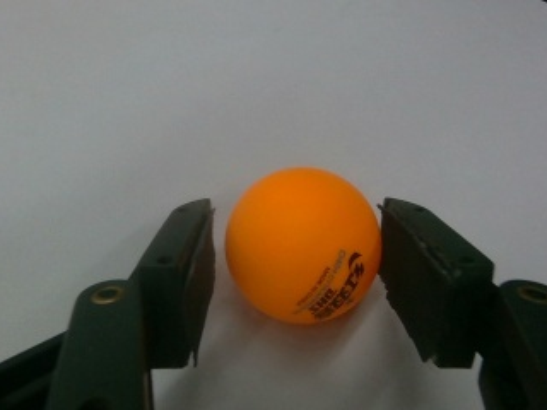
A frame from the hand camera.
1. What distance is the spot at 267,151 from the camera at?
144 millimeters
2. Given 300 millimeters, is the spot at 513,197 nearer the camera than that?
yes
3. Is the distance from the camera to the spot at 322,82 greater than the distance to the spot at 349,231?
yes
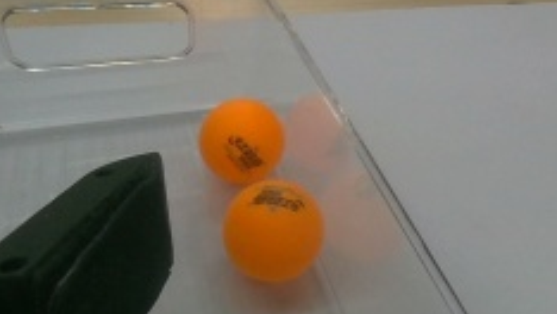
4. What distance is the spot at 379,117 from the camera at?
315 millimeters
5. Given 120 millimeters, is the spot at 396,281 nearer the camera than that?
no
6. Is the distance from the camera to the spot at 313,229 greater than the distance to the spot at 263,134?
no
